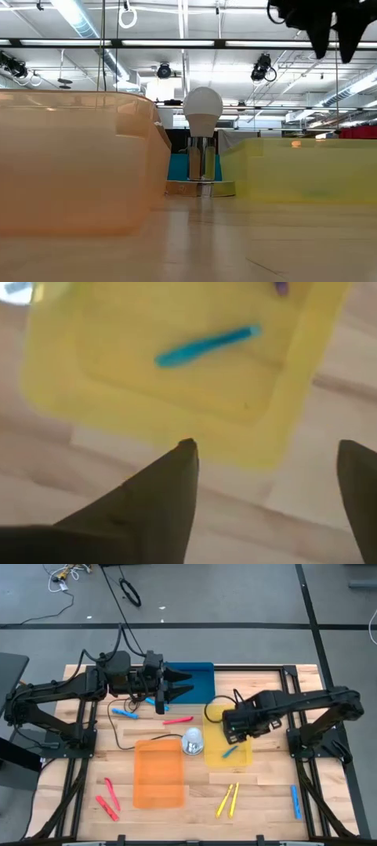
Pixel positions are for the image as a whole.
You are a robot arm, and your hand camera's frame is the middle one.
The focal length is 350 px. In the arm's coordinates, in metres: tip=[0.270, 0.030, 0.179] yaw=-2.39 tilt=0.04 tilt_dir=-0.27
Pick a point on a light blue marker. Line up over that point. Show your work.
Light blue marker: pixel (206, 348)
Spot straight below the gripper: (254, 346)
Offset right in the picture ≈ -0.040 m
Offset up in the picture ≈ -0.001 m
Picture right, in the arm's axes = (cos(yaw), sin(yaw)) = (cos(-2.39), sin(-2.39)) = (-0.731, -0.683)
Picture up, in the arm's axes = (-sin(yaw), cos(yaw)) = (0.683, -0.731)
Move = offset right × picture right + offset up × picture up = -0.040 × (-0.731, -0.683) + (-0.001) × (0.683, -0.731) = (0.029, 0.028) m
Target = tip + move = (0.270, 0.030) + (0.029, 0.028) = (0.299, 0.058) m
Distance to move = √(0.029² + 0.028²) = 0.040 m
Lined up before moving (within 0.02 m)? 0.040 ≥ 0.02, so no
